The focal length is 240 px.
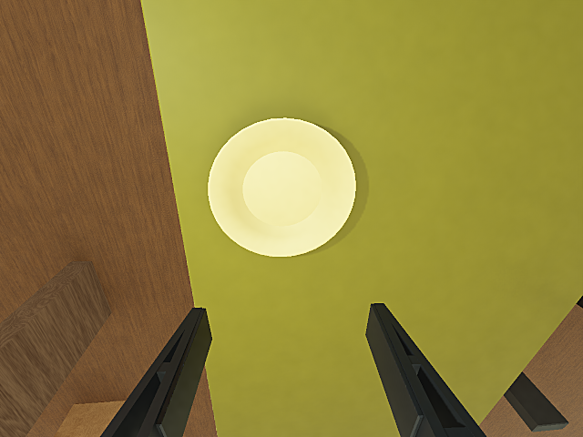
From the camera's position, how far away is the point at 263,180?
33.9 cm

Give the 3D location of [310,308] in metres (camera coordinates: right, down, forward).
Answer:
(0.036, 0.171, 0.467)

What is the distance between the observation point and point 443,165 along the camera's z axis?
35.8 centimetres

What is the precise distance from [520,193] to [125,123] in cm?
137.7

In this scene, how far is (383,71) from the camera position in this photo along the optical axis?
0.966 feet

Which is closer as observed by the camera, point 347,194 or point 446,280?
point 347,194

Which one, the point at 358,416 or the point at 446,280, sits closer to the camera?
the point at 446,280

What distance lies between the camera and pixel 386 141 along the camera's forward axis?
0.334 meters

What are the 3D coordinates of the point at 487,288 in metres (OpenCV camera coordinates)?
(0.392, 0.139, 0.488)

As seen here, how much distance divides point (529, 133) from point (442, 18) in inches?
8.31

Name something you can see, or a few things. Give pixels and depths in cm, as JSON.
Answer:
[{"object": "plate", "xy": [281, 187], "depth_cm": 34.5}]

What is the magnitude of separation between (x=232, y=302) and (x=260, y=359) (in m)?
0.175

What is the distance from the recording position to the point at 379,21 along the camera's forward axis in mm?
271

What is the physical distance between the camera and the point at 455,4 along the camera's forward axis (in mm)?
271

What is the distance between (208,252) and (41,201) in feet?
4.607

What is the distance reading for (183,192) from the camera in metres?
0.340

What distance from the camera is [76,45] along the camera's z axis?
959mm

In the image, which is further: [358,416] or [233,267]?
[358,416]
